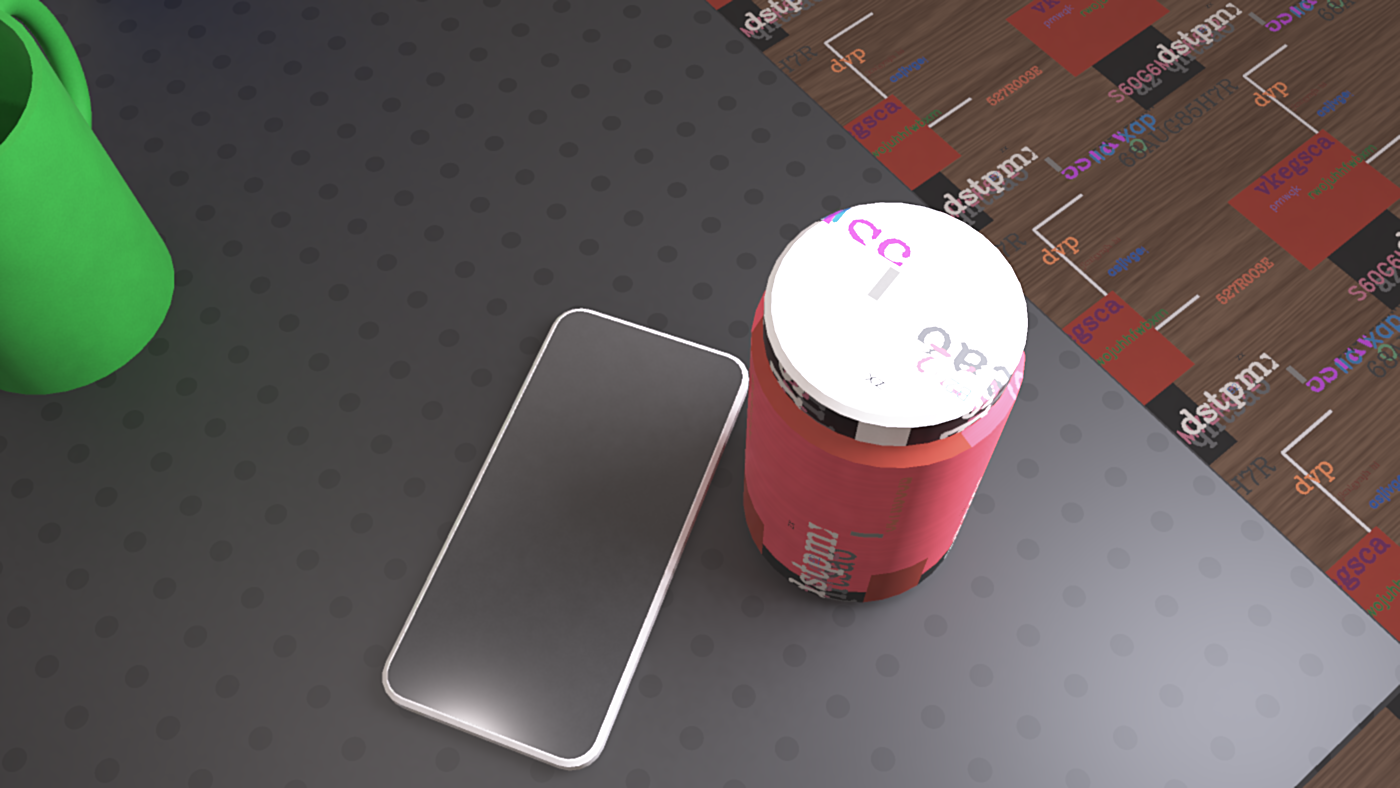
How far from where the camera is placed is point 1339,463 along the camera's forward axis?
47.14 inches

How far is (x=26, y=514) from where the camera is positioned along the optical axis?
1.536 feet

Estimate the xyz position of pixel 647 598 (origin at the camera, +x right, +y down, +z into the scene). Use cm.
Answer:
(-1.8, 6.8, 44.3)

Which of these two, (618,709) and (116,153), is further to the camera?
(116,153)

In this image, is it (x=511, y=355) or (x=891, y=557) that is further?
(x=511, y=355)

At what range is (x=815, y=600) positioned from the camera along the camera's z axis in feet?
1.479

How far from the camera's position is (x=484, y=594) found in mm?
444

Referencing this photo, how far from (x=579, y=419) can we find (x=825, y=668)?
12.3 cm

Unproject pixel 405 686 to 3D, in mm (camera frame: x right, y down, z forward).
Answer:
(-95, 95, 430)

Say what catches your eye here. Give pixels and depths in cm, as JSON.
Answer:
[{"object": "jar", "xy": [877, 396], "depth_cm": 33.7}]

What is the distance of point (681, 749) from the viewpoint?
42.8 centimetres

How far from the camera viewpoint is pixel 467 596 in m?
0.444

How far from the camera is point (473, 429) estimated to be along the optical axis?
482mm

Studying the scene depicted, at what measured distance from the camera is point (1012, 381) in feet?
1.176

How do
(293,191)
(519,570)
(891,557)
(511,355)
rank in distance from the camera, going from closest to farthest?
(891,557), (519,570), (511,355), (293,191)

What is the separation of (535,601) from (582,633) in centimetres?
2.0

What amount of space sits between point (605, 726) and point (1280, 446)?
0.962 m

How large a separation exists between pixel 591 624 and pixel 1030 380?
184 mm
